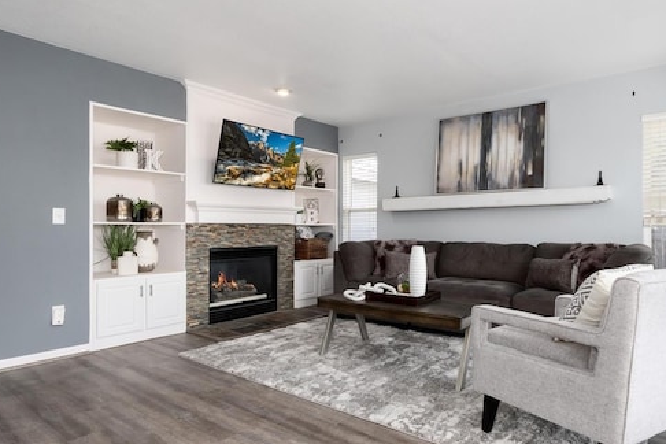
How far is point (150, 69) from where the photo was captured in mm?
4433

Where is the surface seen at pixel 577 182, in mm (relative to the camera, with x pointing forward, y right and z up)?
(4583, 2565, 407)

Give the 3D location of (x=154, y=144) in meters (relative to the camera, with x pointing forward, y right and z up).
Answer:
(5.08, -1.98, 0.86)

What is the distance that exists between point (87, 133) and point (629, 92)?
509 cm

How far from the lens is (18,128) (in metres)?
3.67

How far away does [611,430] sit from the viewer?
65.8 inches

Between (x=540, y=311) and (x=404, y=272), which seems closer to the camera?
(x=540, y=311)

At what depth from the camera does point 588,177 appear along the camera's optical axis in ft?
14.8

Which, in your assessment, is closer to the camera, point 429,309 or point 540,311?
point 429,309

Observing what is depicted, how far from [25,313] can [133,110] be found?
79.3 inches

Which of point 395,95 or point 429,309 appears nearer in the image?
point 429,309

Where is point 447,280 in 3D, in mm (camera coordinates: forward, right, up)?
(4775, 1244, -633)

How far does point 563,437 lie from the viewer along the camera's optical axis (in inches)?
85.0

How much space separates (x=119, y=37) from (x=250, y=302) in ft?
10.2

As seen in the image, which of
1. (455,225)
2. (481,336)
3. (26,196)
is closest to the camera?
(481,336)

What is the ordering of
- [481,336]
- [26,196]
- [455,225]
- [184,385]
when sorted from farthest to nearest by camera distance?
[455,225] → [26,196] → [184,385] → [481,336]

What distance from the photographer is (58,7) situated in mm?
3217

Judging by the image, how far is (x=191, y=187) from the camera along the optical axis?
4855 millimetres

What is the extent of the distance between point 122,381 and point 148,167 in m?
2.25

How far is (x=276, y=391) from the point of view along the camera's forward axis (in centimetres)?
292

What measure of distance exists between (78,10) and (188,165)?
5.97ft

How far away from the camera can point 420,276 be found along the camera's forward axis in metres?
3.38

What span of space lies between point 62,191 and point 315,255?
3.23 meters
